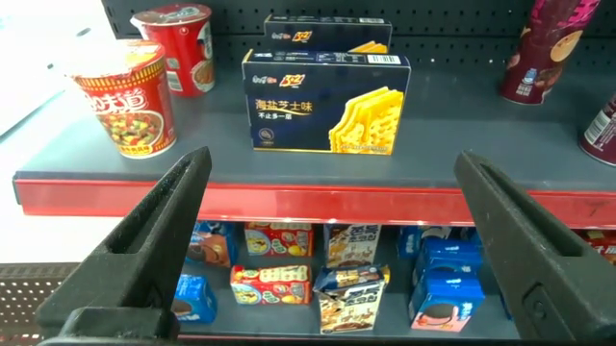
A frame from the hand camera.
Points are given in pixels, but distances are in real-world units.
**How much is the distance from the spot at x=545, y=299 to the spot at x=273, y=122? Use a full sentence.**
Measured in 3D, the distance from the spot at x=545, y=299 to the spot at x=273, y=122 is 27.7 cm.

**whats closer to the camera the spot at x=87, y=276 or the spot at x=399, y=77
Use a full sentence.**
Of the spot at x=87, y=276 and the spot at x=399, y=77, the lower depth value goes to the spot at x=87, y=276.

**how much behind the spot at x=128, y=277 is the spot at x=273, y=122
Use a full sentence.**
Depth-wise, the spot at x=273, y=122 exceeds the spot at x=128, y=277 by 25.2 cm.

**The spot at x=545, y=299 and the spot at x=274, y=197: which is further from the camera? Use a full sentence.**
For the spot at x=545, y=299 versus the spot at x=274, y=197, the deeper object is the spot at x=274, y=197.

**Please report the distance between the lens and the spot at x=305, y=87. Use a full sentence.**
The distance between the camera and the spot at x=305, y=87 comes out to 29.6 cm.

